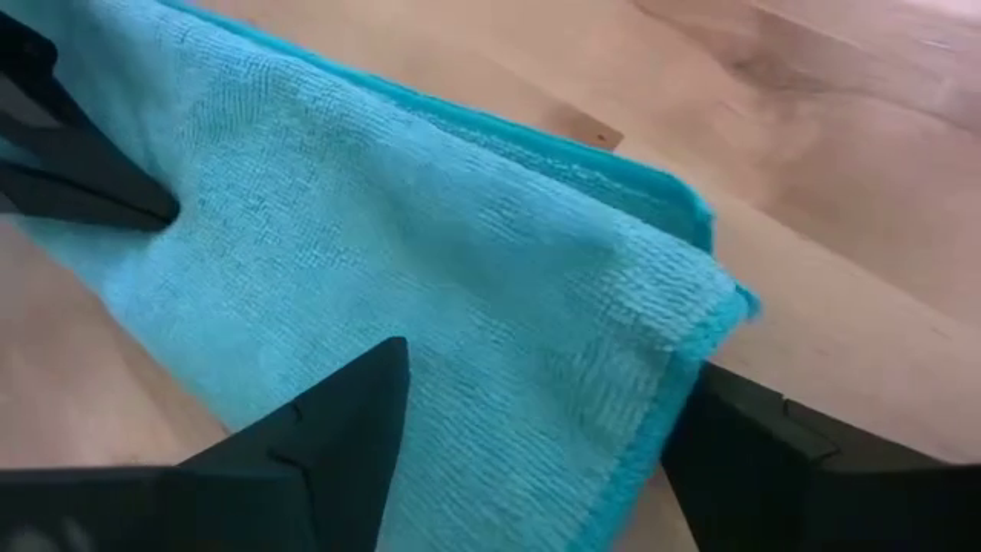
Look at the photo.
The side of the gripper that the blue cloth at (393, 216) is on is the left.
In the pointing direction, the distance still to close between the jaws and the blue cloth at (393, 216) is 2.8 centimeters.
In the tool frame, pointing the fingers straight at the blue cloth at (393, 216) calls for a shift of 3.5 centimeters left and 2.4 centimeters up.
